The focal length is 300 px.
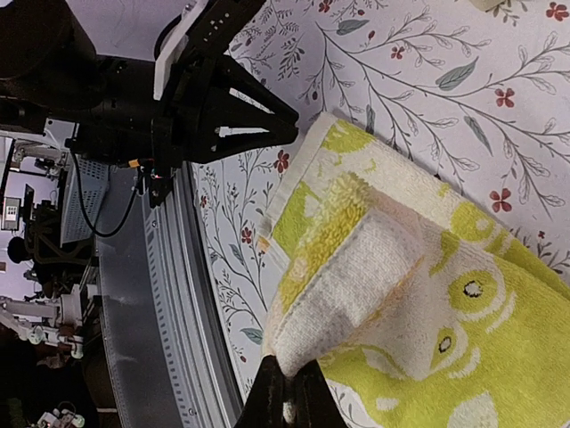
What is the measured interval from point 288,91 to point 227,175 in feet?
0.359

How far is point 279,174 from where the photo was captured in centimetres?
26.4

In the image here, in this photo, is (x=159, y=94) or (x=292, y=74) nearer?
(x=159, y=94)

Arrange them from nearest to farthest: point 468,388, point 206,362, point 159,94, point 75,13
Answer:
point 468,388 < point 159,94 < point 206,362 < point 75,13

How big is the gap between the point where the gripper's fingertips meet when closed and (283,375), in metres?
0.013

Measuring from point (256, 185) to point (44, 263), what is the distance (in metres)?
2.544

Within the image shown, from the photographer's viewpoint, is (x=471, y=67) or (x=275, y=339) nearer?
(x=275, y=339)

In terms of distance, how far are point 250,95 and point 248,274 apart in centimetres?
15.8

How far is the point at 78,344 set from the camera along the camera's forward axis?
2.414 feet

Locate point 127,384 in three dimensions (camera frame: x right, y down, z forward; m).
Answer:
(-0.341, 0.371, 0.519)

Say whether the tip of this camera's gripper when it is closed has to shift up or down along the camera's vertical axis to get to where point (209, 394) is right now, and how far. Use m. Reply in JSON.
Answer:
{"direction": "down", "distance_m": 0.161}

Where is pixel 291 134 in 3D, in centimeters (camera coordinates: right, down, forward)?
(0.4, -6.0, 23.1)

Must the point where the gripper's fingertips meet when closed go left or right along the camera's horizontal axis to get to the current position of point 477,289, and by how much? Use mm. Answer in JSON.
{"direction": "right", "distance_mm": 91}

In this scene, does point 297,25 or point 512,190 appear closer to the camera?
point 512,190

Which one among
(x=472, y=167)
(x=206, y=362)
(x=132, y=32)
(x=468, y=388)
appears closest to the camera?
(x=468, y=388)

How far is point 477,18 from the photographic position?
0.489 ft

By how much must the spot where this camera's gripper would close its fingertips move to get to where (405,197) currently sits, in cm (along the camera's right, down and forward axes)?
(7.2, -6.1, 8.5)

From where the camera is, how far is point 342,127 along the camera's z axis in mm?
215

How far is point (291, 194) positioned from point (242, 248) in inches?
3.14

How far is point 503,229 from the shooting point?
0.132 meters

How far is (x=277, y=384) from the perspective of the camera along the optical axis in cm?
7.7

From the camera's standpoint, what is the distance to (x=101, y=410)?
703mm

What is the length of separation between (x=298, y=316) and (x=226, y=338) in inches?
9.36

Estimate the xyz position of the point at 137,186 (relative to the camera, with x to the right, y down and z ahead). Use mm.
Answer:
(-275, -46, 514)

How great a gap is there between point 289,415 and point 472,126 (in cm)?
17.5

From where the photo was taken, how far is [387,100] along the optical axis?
197mm

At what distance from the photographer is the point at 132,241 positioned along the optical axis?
1.701 feet
